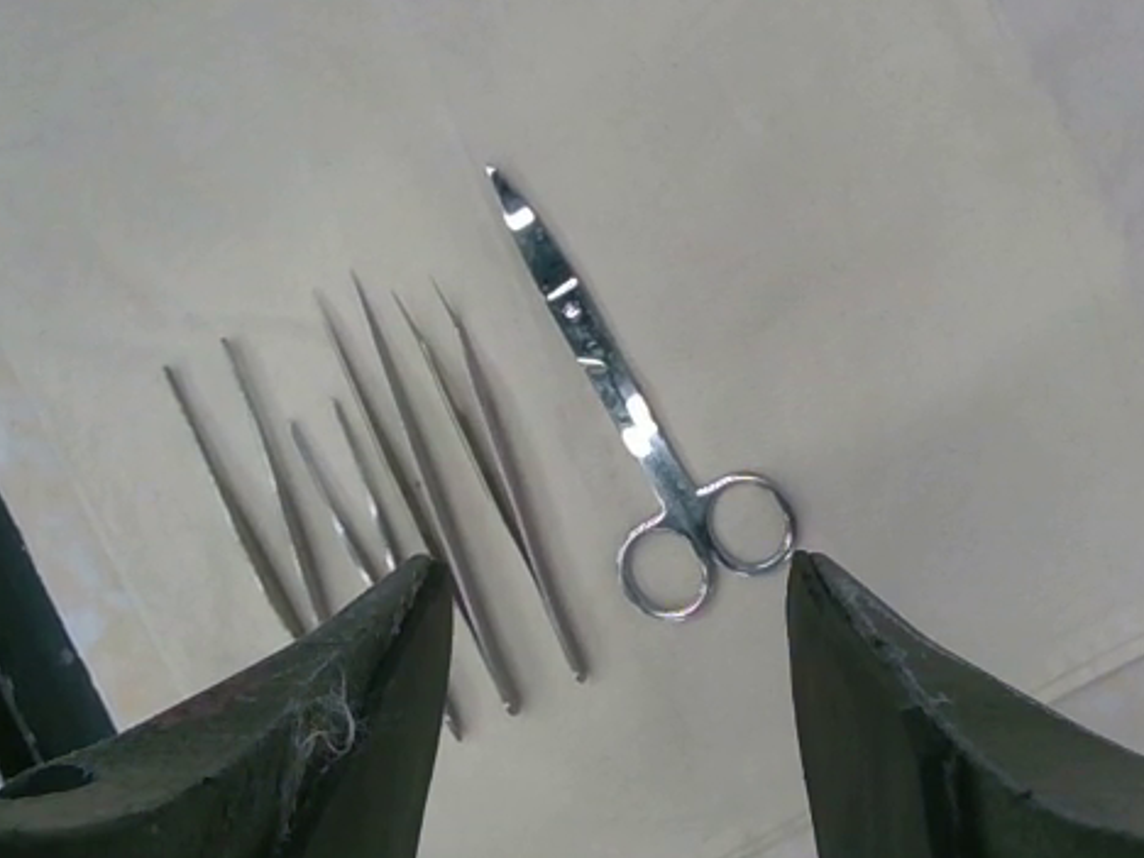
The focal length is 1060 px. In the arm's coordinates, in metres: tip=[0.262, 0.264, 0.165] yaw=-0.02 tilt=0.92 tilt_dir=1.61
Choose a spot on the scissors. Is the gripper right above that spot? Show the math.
Scissors: pixel (685, 514)
Spot straight below the gripper: (664, 528)
Error right in the image ≈ 0.006 m
Error up in the image ≈ 0.004 m
Image right, in the arm's axes = (cos(yaw), sin(yaw)) = (cos(-0.02), sin(-0.02)) = (1.000, -0.020)
Image up, in the arm's axes = (-sin(yaw), cos(yaw)) = (0.020, 1.000)
Move = error right · image right + error up · image up = 0.006 · (1.000, -0.020) + 0.004 · (0.020, 1.000) = (0.006, 0.004) m
Target = tip + move = (0.262, 0.264) + (0.006, 0.004) = (0.268, 0.268) m
Distance to move = √(0.006² + 0.004²) = 0.007 m
Lined up (within 0.02 m)? 0.007 < 0.02, so yes
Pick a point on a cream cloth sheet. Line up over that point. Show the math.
Cream cloth sheet: pixel (1096, 165)
Spot straight below the gripper: (664, 528)
Error right in the image ≈ 0.117 m
Error up in the image ≈ 0.099 m
Image right, in the arm's axes = (cos(yaw), sin(yaw)) = (cos(-0.02), sin(-0.02)) = (1.000, -0.020)
Image up, in the arm's axes = (-sin(yaw), cos(yaw)) = (0.020, 1.000)
Move = error right · image right + error up · image up = 0.117 · (1.000, -0.020) + 0.099 · (0.020, 1.000) = (0.119, 0.097) m
Target = tip + move = (0.262, 0.264) + (0.119, 0.097) = (0.381, 0.361) m
Distance to move = √(0.119² + 0.097²) = 0.154 m
Already lined up (within 0.02 m)? 0.154 ≥ 0.02, so no
